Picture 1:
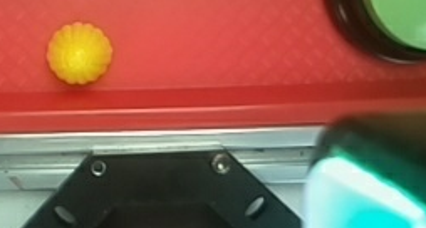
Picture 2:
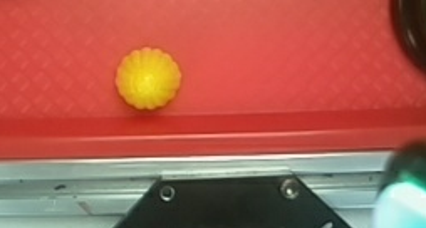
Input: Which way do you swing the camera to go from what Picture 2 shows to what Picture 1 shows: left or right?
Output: Right.
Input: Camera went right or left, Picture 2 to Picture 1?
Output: Right.
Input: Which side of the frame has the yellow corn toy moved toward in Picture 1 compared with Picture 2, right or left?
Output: Left.
